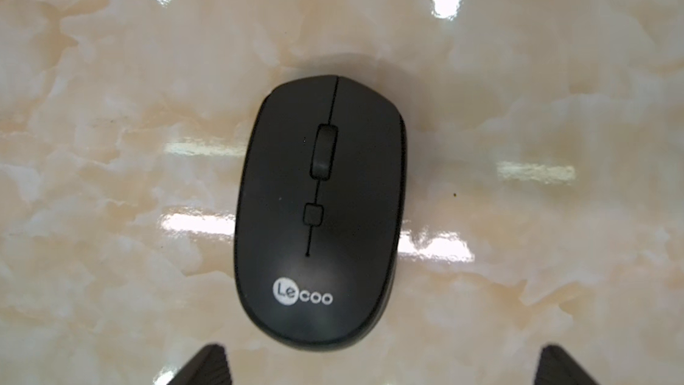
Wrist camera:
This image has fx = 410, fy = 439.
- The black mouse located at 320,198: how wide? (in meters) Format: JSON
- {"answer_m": 0.057}
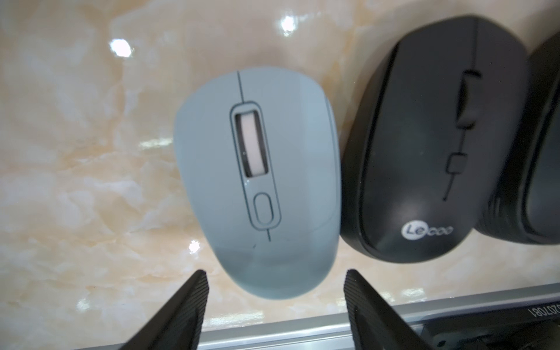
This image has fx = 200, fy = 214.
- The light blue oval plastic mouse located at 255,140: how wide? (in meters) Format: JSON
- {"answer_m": 0.055}
